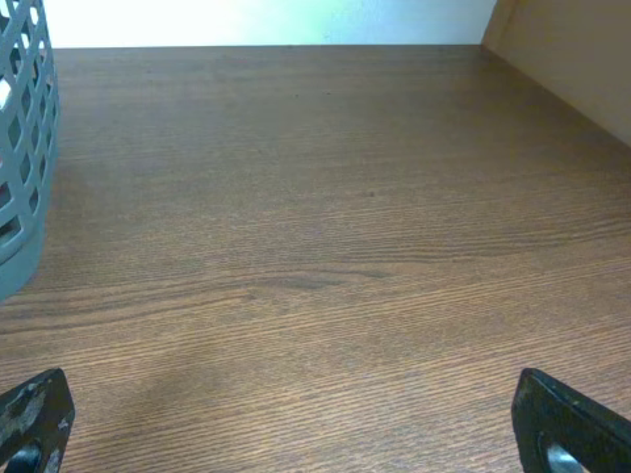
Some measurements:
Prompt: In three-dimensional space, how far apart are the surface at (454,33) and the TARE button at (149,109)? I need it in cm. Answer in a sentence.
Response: The camera can't see the TARE button from here.

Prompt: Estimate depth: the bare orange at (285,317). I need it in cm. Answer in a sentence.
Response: I can't see the bare orange here.

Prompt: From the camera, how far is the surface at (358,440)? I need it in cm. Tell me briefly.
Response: Depth: 22.5 centimeters.

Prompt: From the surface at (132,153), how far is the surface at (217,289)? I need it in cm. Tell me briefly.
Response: About 17.5 centimeters, straight-line.

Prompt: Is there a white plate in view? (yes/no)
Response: no

